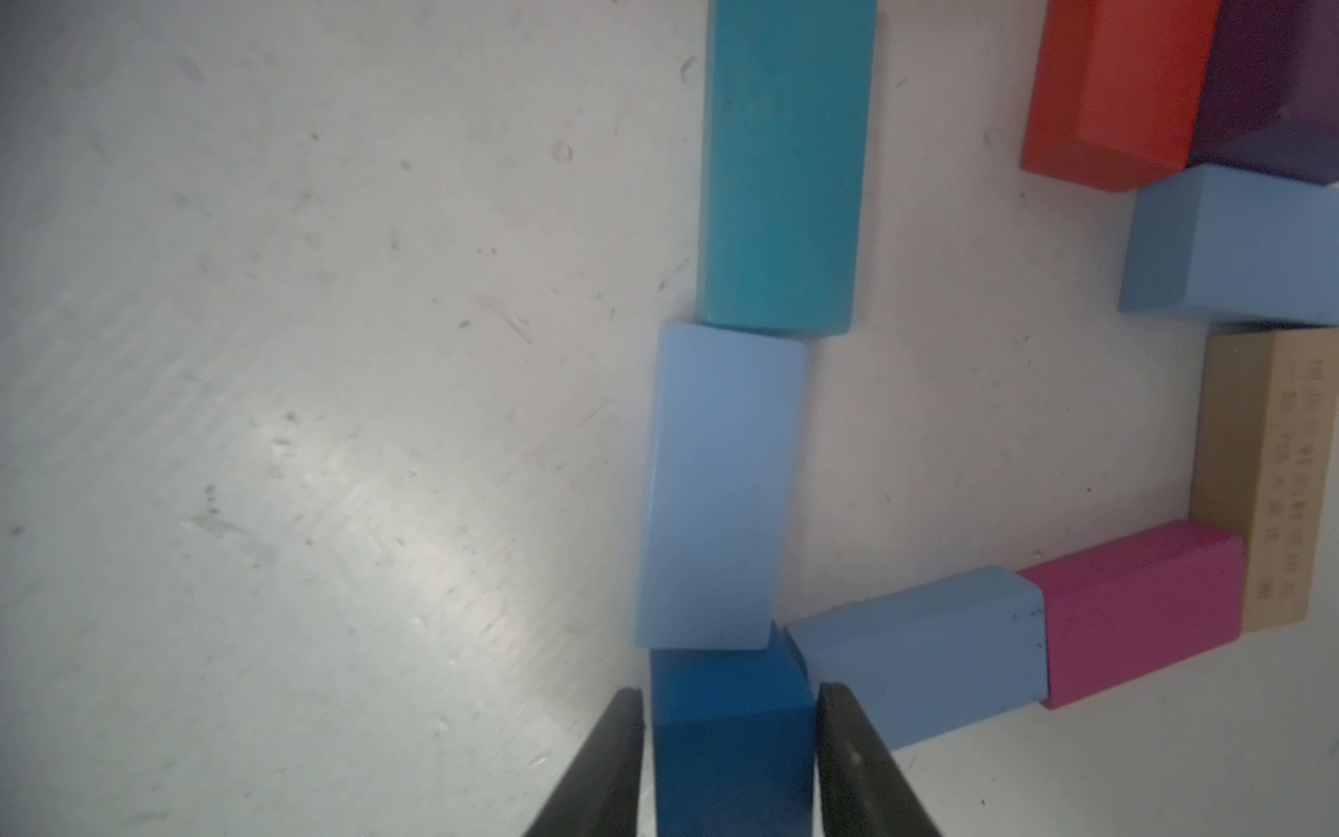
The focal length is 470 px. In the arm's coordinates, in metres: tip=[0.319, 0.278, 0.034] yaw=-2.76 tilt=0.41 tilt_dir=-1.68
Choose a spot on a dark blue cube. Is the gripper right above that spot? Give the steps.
Dark blue cube: at (725, 732)
Where the gripper would land: (701, 697)
Error right in the picture ≈ 0.001 m
Error up in the picture ≈ 0.004 m
Picture right, in the arm's axes = (cos(yaw), sin(yaw)) = (cos(-2.76), sin(-2.76)) = (-0.928, -0.372)
Picture up, in the arm's axes = (-sin(yaw), cos(yaw)) = (0.372, -0.928)
Move = error right * picture right + error up * picture up = 0.001 * (-0.928, -0.372) + 0.004 * (0.372, -0.928) = (0.001, -0.004) m
New position = tip + move = (0.319, 0.278) + (0.001, -0.004) = (0.320, 0.274) m
Length of the move = sqrt(0.001^2 + (-0.004)^2) = 0.004 m
Lined up (within 0.02 m)? 0.004 < 0.02, so yes
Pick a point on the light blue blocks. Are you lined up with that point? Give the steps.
Light blue blocks: at (716, 486)
Where the gripper would land: (701, 697)
Error right in the picture ≈ 0.002 m
Error up in the picture ≈ 0.040 m
Picture right, in the arm's axes = (cos(yaw), sin(yaw)) = (cos(-2.76), sin(-2.76)) = (-0.928, -0.372)
Picture up, in the arm's axes = (-sin(yaw), cos(yaw)) = (0.372, -0.928)
Move = error right * picture right + error up * picture up = 0.002 * (-0.928, -0.372) + 0.040 * (0.372, -0.928) = (0.013, -0.038) m
New position = tip + move = (0.319, 0.278) + (0.013, -0.038) = (0.332, 0.240) m
Length of the move = sqrt(0.013^2 + (-0.038)^2) = 0.040 m
Lined up (within 0.02 m)? 0.040 >= 0.02, so no
